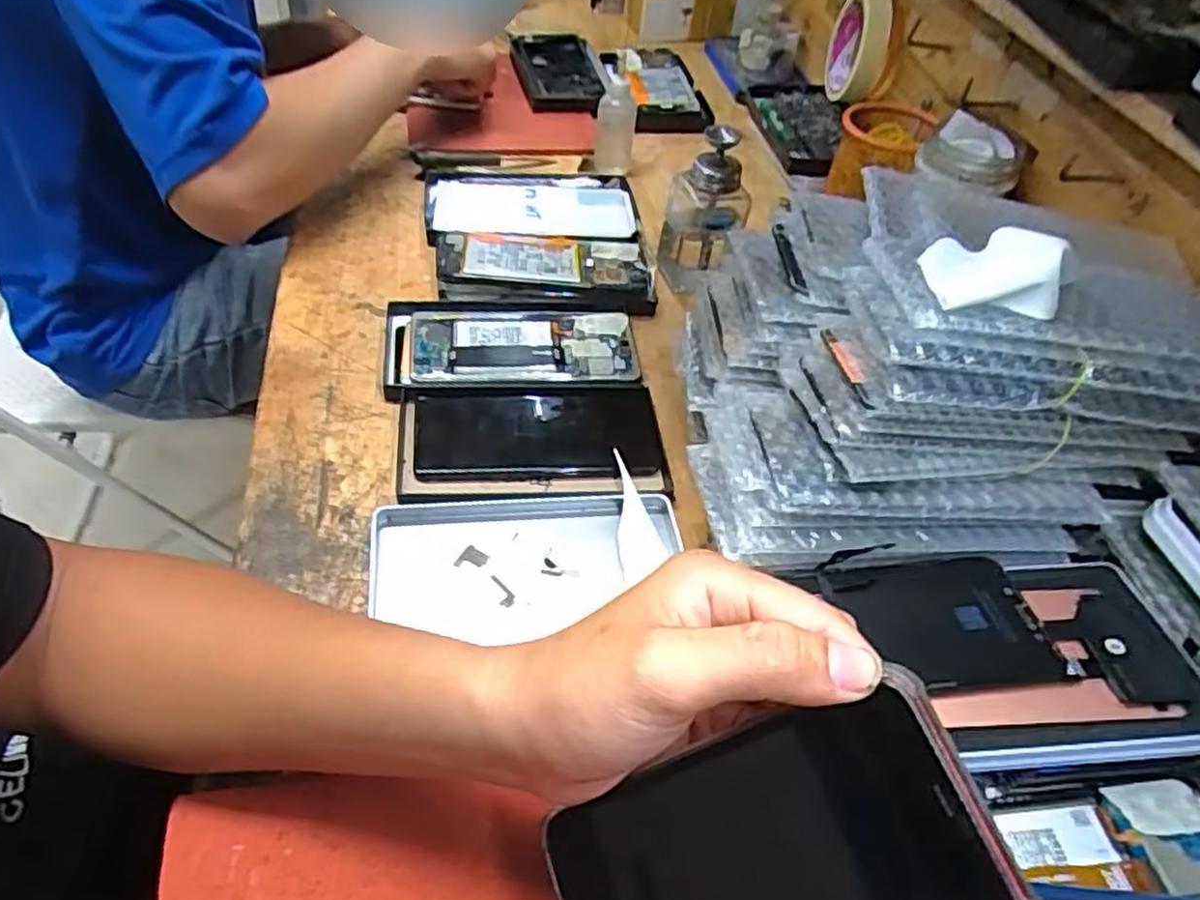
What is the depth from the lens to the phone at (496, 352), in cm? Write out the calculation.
Edge pixels: (383, 353), (634, 344)
Actual span across the view ≈ 18.6 cm
Span in pixels = √((634 - 383)² + (353 - 344)²) = 251 px
Focal length ≈ 720 px
Depth = focal length × actual span / span in pixels = 720 × 18.6 / 251 = 53.4 cm
